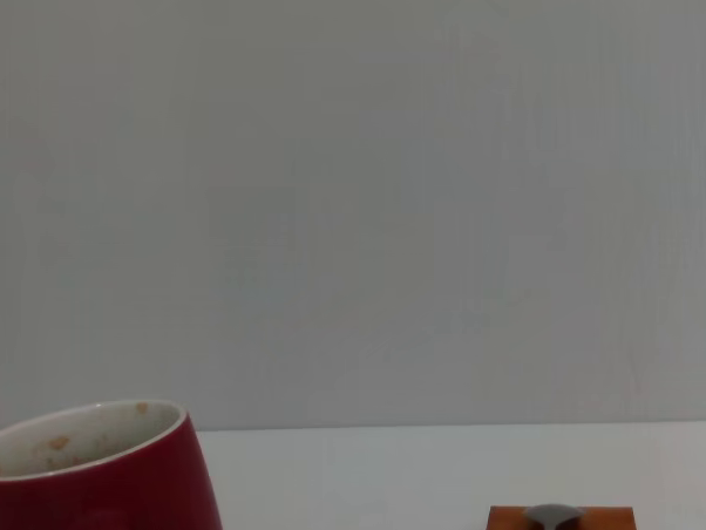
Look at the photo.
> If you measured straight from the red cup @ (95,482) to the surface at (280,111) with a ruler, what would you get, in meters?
0.274 m.
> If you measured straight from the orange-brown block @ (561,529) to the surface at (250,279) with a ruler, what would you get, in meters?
0.260 m.
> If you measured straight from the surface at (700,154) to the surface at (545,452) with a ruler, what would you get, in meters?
0.190 m.
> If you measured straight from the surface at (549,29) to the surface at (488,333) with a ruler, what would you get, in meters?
0.183 m.
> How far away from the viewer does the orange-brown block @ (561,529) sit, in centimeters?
29.0 cm.
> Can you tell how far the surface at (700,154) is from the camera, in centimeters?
39.9 cm.
